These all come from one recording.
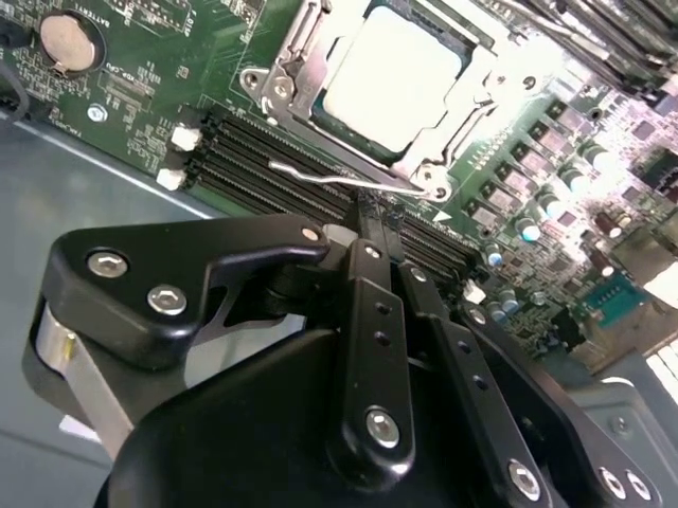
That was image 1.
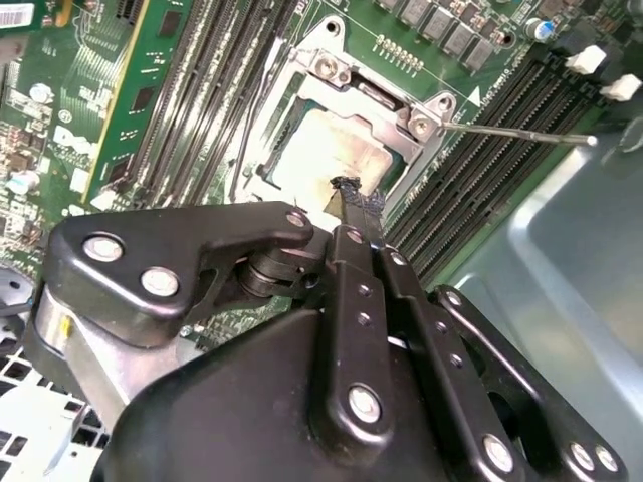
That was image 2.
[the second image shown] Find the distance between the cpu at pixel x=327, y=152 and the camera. Approximately 172mm
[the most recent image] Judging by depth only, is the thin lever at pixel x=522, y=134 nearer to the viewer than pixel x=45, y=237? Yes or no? Yes
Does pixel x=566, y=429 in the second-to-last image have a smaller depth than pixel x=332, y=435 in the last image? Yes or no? No
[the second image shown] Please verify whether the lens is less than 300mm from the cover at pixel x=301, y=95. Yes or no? Yes
